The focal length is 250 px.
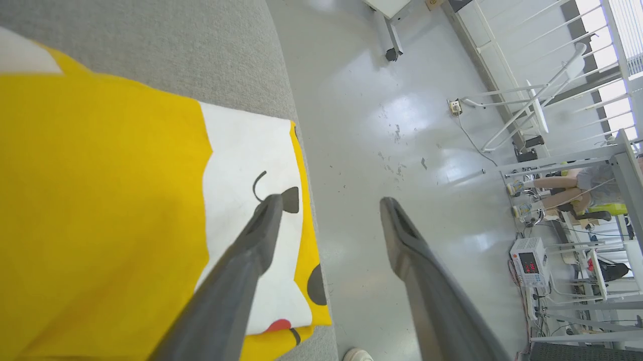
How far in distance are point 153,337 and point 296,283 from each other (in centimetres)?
9.0

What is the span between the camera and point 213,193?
0.500 feet

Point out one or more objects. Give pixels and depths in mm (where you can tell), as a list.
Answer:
- glossy floor (377, 125)
- yellow garment (100, 200): 111 mm

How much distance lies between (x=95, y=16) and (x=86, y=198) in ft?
0.350

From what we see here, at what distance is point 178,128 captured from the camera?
0.470 feet

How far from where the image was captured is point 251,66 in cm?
21.1

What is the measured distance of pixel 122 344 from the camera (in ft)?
0.354

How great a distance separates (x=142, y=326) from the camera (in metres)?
0.114

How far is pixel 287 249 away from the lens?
0.601ft

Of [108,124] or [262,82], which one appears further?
[262,82]

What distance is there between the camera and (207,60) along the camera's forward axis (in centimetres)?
17.9

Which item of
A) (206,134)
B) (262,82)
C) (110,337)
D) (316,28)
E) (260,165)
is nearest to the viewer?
(110,337)

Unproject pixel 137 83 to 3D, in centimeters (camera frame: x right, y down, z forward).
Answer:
(-10.3, -5.4, 13.6)

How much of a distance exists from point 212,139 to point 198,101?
2.6cm

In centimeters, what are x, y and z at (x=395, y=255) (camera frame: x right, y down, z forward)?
(2.5, 2.6, 8.6)

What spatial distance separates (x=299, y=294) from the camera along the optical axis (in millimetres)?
181

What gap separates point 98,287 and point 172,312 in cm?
3.4

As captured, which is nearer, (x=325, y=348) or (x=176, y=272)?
(x=176, y=272)
